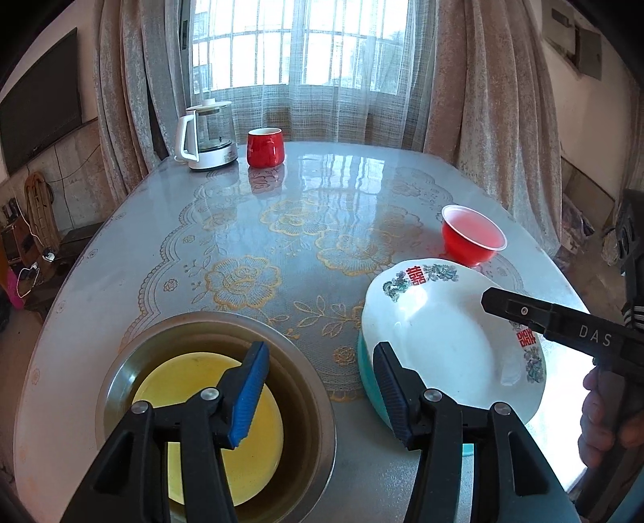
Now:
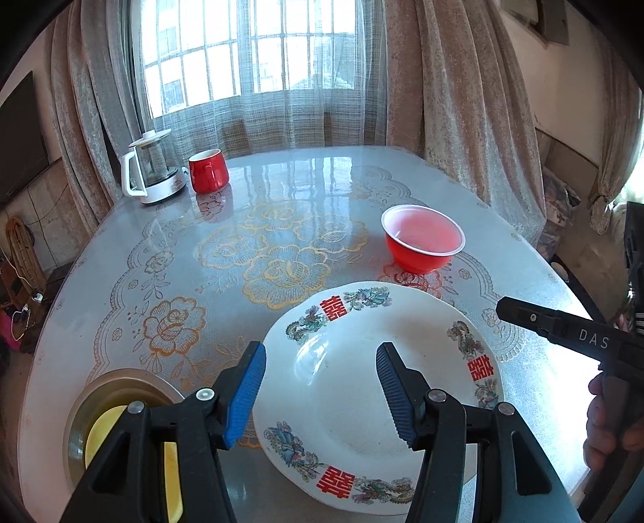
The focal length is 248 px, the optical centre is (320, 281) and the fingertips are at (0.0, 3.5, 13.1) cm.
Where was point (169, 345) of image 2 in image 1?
[238, 299]
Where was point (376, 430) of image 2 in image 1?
[454, 380]
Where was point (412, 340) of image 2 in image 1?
[473, 313]
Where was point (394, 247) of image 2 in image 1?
[451, 237]
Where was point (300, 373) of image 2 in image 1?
[394, 325]
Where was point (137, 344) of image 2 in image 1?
[197, 296]
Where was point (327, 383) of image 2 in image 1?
[412, 338]
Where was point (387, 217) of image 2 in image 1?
[446, 212]
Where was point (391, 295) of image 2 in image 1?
[457, 273]
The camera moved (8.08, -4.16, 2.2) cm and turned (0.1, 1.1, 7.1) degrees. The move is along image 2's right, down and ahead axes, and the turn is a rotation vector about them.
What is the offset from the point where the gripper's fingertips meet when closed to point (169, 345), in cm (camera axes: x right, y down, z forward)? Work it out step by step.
In image 1: (238, 299)
Lens distortion: too large to triangulate
Depth by eye ≈ 23.7 cm
Right of the camera ≈ -17.2 cm
Down from the camera ≈ 7.4 cm
Offset = (right, down, depth) − fingertips = (-17.2, 7.4, 23.7) − (0.0, 3.5, 13.1) = (-17.2, 3.9, 10.6) cm
If I closed now, would that point be between the fingertips? no
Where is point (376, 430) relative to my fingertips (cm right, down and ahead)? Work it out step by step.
In image 1: (454, 380)
Lens distortion: too large to triangulate
Depth by eye ≈ 16.1 cm
Right of the camera ≈ 4.3 cm
Down from the camera ≈ 11.4 cm
Offset = (right, down, depth) − fingertips = (4.3, 11.4, 16.1) − (0.0, 3.5, 13.1) = (4.3, 7.9, 3.0) cm
If I closed now, would that point be between the fingertips? no
